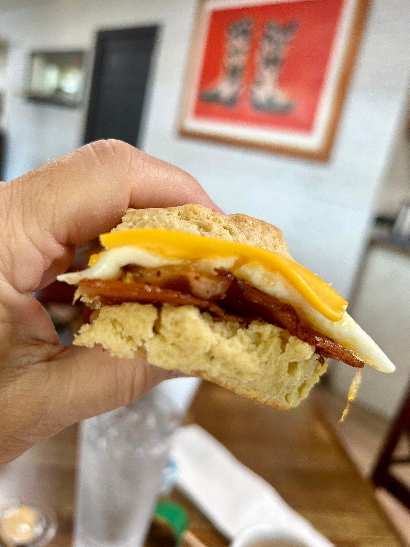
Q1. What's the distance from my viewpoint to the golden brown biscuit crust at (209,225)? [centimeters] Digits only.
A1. 17.8

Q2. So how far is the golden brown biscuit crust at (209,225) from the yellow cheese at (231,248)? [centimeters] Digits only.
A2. 2.1

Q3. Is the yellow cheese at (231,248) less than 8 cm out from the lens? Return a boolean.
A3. False

